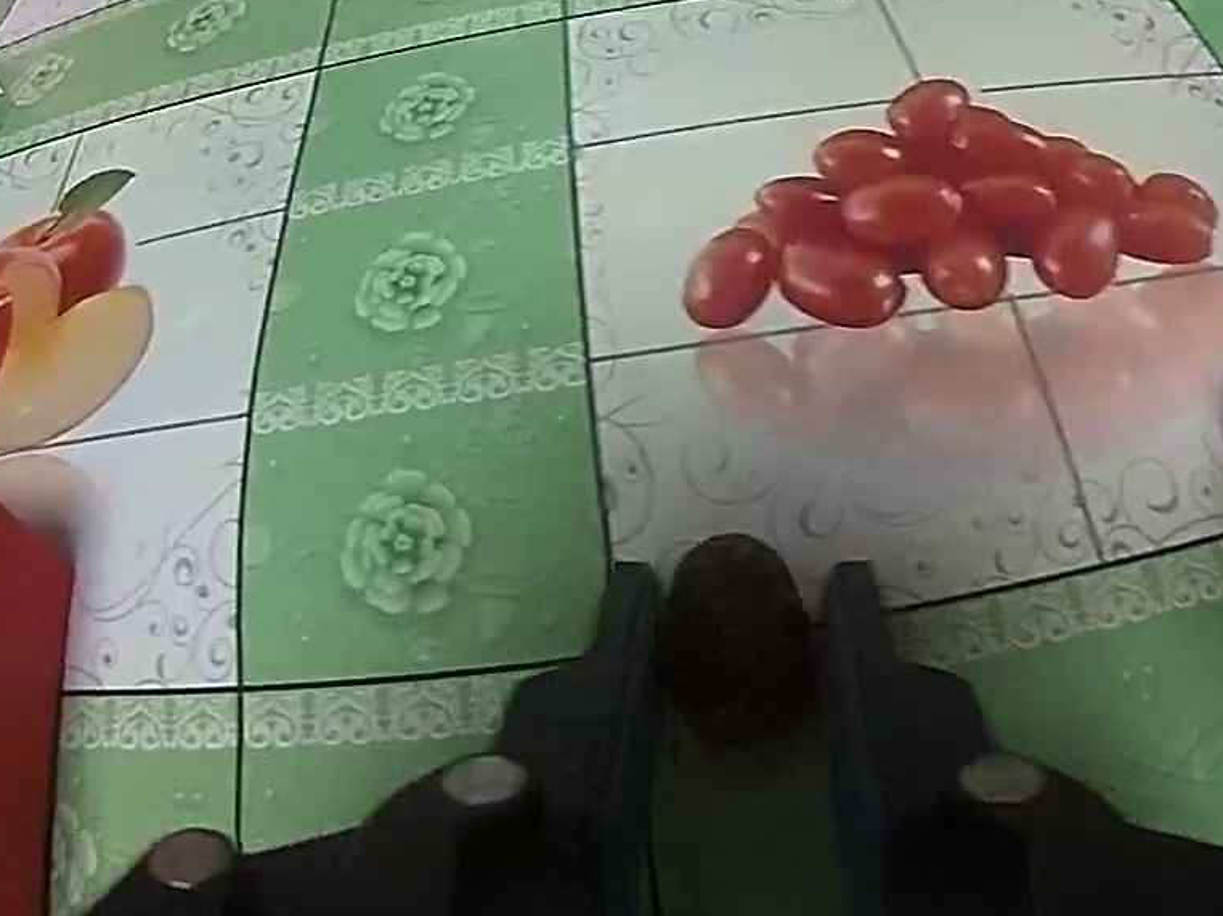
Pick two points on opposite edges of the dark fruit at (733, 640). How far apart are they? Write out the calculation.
Real size ≈ 2.7 cm
Edge pixels: (727, 533), (741, 749)
Apparent size = √((741 - 727)² + (749 - 533)²) = 216 px
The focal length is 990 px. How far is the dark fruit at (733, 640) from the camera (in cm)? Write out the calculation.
Depth = focal length · real size / apparent size = 990 · 2.7 / 216 = 12.4 cm
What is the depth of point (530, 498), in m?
0.138
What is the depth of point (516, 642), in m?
0.126
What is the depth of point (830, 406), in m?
0.144
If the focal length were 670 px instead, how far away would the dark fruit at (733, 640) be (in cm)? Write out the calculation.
Depth = focal length · real size / apparent size = 670 · 2.7 / 216 = 8.4 cm
